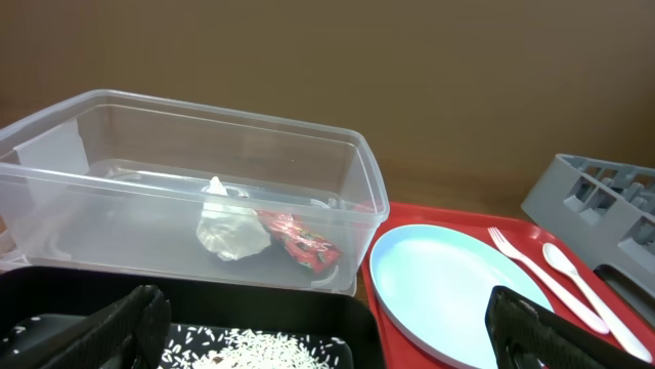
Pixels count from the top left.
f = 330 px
Would the red printed wrapper remain out ahead of the end effector after it moves 30 cm forward?
[a] Yes
[b] No
Answer:
b
To point the jaws dead-on at the white fork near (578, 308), how much should they move horizontally and vertically in the gripper's frame?
[a] left: 26.7 cm, up: 19.9 cm
[b] left: 26.7 cm, down: 19.9 cm
[c] right: 26.7 cm, up: 19.9 cm
[d] right: 26.7 cm, down: 19.9 cm
Answer:
d
Is the plate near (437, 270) at a distance of less than 16 cm from the tips of the gripper fingers?
[a] Yes
[b] No
Answer:
b
Does the red printed wrapper sit on the left-hand side of the gripper in this picture?
[a] No
[b] Yes
Answer:
b
Identify whether the black rectangular tray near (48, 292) is left or right of the gripper in the image.
[a] left
[b] right
Answer:
a
